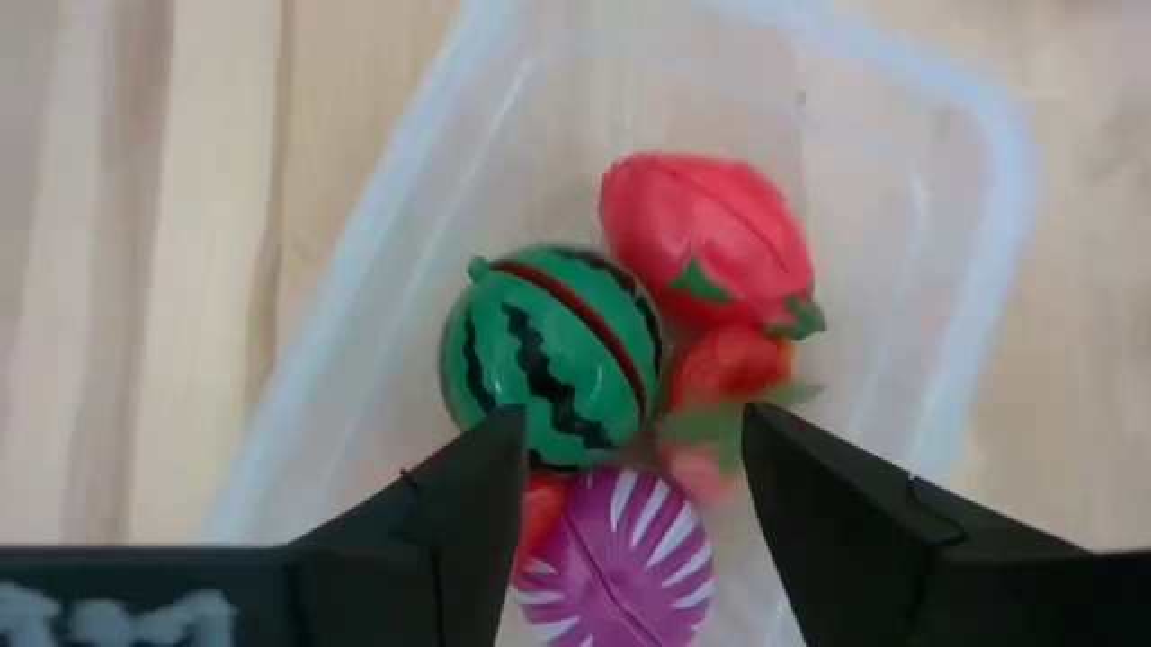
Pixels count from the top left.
- Tell me how wide the green striped ball at column 549, row 351 is.
A) 5.6 centimeters
B) 11.8 centimeters
- A)
- Q: distance between the green striped ball at column 549, row 351 and the purple ball at column 621, row 547?
A) 5.3 centimeters
B) 11.5 centimeters
C) 24.8 centimeters
- A)
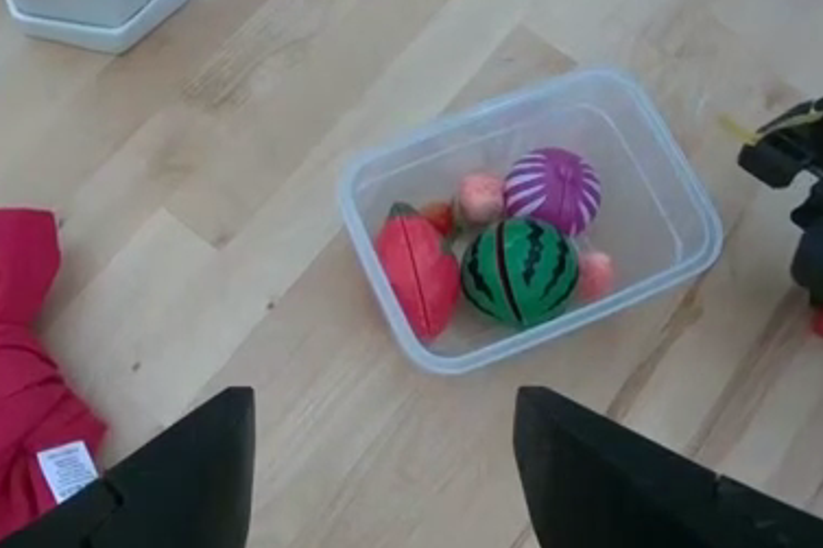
- Tell me how wide the striped green ball at column 520, row 267 is.
A) 30.3 centimeters
B) 17.6 centimeters
C) 10.2 centimeters
D) 5.9 centimeters
- D)
- Q: distance between the purple ball at column 555, row 186 and the striped green ball at column 520, row 267?
A) 11.8 centimeters
B) 22.1 centimeters
C) 6.3 centimeters
- C)
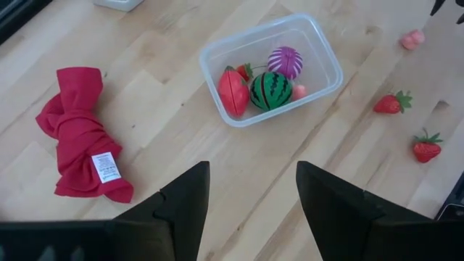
- Tell me how wide the tub is.
A) 40.8 centimeters
B) 22.4 centimeters
C) 6.8 centimeters
D) 12.3 centimeters
- D)
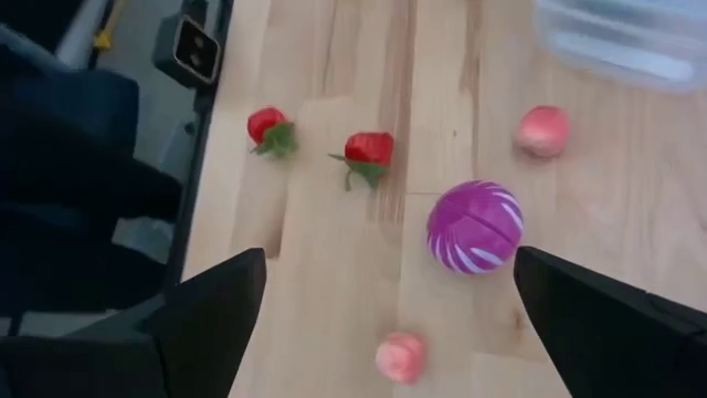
- Tell me how wide the purple ball is.
A) 2.2 centimeters
B) 4.9 centimeters
C) 1.0 centimeters
D) 0.5 centimeters
- B)
